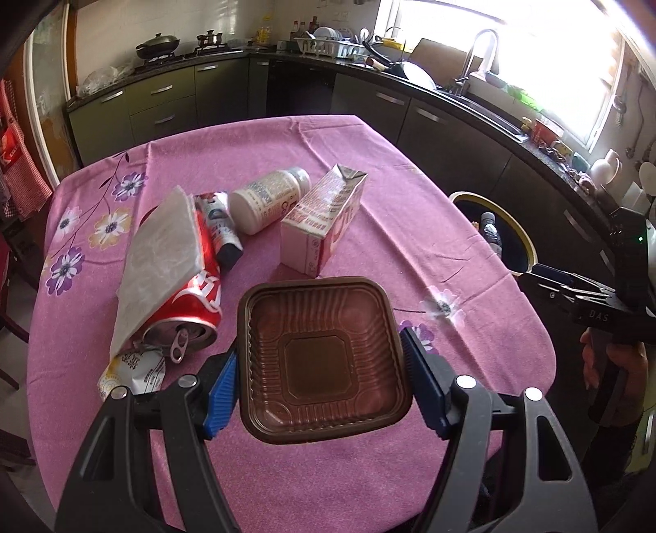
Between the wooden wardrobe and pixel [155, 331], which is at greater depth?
wooden wardrobe not visible

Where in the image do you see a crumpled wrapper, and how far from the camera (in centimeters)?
[131, 373], 11.4 cm

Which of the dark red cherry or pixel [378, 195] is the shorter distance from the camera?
not in this picture

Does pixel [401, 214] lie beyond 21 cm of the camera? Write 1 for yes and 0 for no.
1

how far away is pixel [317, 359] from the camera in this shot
approximately 12.1 cm

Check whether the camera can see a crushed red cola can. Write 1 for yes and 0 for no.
1

